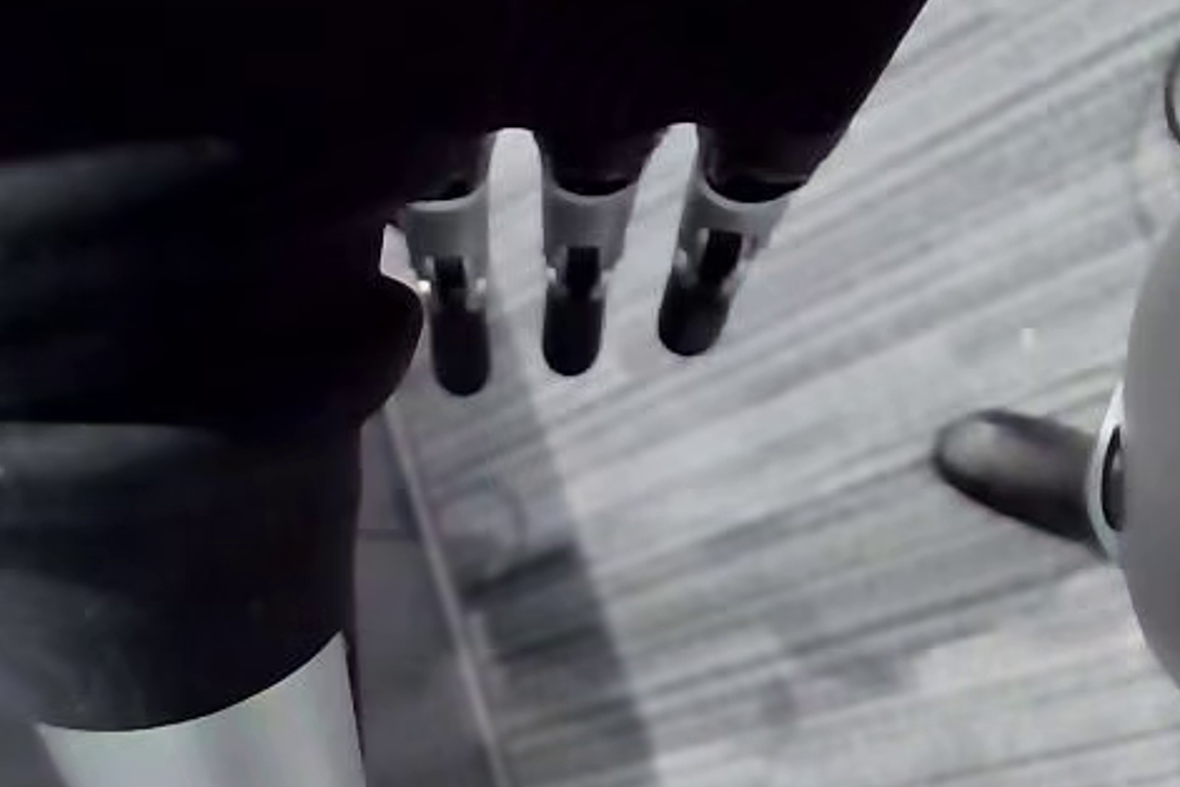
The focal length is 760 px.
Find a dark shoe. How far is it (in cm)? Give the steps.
Pixel: (1013, 462)
Edges: (1008, 517), (1040, 419)
Span in pixels = √((1040 − 1008)² + (517 − 419)²) = 103 px
True span ≈ 6.8 cm
Depth = focal length × true span ÷ span in pixels = 760 × 6.8 ÷ 103 = 50.2 cm
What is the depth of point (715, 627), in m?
0.60
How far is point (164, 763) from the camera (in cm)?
6.3
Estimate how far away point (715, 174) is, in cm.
10.7
